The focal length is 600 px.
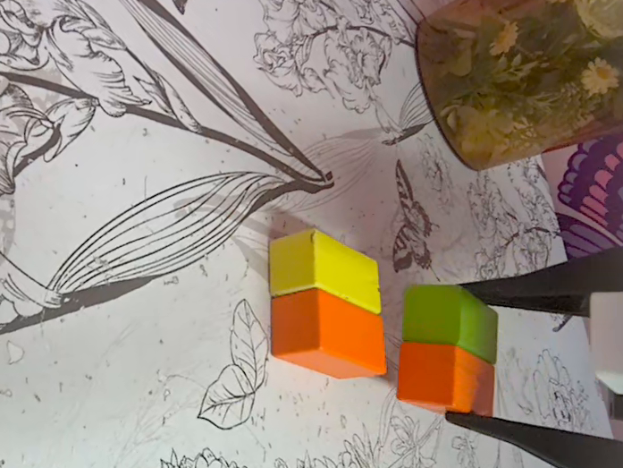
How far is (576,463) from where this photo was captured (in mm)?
325

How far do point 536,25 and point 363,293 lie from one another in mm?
294

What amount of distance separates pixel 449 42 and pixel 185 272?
1.254ft

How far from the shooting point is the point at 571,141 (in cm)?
59.2

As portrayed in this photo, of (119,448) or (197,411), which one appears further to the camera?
(197,411)

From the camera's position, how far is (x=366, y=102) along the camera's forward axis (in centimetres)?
48.3

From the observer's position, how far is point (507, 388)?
56.0 cm

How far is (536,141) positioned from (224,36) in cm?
32.8

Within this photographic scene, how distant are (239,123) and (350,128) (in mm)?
125

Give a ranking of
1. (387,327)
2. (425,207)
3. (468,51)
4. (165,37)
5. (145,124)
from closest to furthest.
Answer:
(145,124) → (165,37) → (387,327) → (425,207) → (468,51)

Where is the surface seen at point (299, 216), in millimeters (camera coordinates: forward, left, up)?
(372, 11, 10)

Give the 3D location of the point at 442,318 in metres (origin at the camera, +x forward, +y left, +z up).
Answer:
(0.355, -0.064, -0.042)

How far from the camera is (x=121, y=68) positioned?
0.277 metres

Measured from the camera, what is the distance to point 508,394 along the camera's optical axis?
55.8 cm

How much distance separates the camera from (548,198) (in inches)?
31.74

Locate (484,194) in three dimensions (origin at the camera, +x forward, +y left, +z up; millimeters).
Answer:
(639, -150, 34)

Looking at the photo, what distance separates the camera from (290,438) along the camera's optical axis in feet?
1.035

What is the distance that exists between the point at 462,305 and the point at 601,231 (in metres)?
0.534

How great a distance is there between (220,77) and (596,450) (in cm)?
24.9

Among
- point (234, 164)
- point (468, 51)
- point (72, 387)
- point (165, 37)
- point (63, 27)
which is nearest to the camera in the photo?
point (72, 387)

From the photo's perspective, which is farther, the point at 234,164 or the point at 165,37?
the point at 234,164

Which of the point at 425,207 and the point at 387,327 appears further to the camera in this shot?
the point at 425,207

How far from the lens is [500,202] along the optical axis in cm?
66.8
